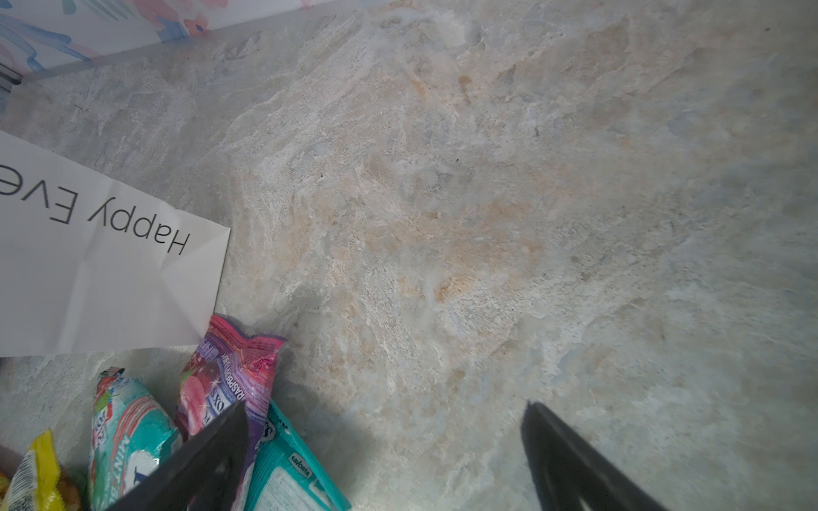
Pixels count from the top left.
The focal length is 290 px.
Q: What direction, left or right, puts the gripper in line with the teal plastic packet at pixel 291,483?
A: Left, that's it.
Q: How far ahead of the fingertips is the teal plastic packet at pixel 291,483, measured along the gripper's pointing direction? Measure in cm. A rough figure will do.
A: 5 centimeters from the fingertips.
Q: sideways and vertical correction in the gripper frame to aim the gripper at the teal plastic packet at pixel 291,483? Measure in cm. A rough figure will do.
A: It's 7 centimeters left and 14 centimeters down in the gripper's frame.
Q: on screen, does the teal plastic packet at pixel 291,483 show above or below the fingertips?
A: The teal plastic packet at pixel 291,483 appears below the fingertips in the image.
